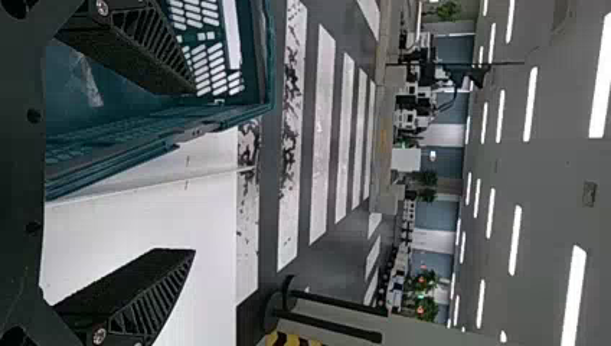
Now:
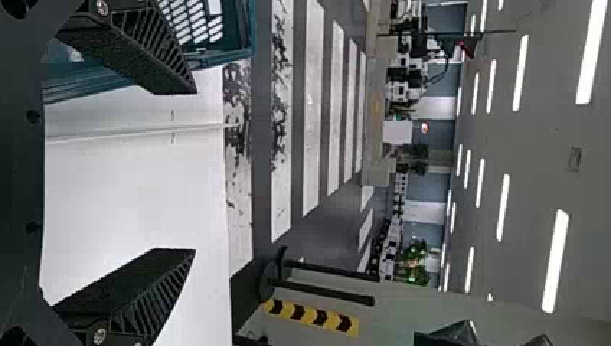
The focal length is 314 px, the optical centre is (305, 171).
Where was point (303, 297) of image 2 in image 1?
[308, 330]
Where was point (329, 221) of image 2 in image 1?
[336, 249]
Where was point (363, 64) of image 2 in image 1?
[373, 93]
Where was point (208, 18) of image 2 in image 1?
[228, 71]
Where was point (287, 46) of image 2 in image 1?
[299, 76]
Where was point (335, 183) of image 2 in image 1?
[342, 210]
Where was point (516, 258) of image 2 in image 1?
[530, 294]
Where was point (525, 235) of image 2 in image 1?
[539, 270]
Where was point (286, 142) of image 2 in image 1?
[294, 169]
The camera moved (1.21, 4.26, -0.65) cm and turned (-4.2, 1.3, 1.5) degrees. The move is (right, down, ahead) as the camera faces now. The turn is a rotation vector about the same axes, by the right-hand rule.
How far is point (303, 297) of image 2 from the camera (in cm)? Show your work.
In image 1: (308, 330)
Lens distortion: small
With the camera's turn undone = (308, 330) rotated by (4.2, -1.3, -1.5) degrees = (305, 302)
Disparity in y = 302 - 297 = 5 px, too small to triangulate
Depth by eye ~ 269.2 cm
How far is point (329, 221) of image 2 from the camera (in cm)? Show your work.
In image 1: (336, 249)
Lens distortion: small
With the camera's turn undone = (336, 249) rotated by (4.2, -1.3, -1.5) degrees = (330, 224)
Disparity in y = 224 - 221 = 3 px, too small to triangulate
Depth by eye ~ 439.6 cm
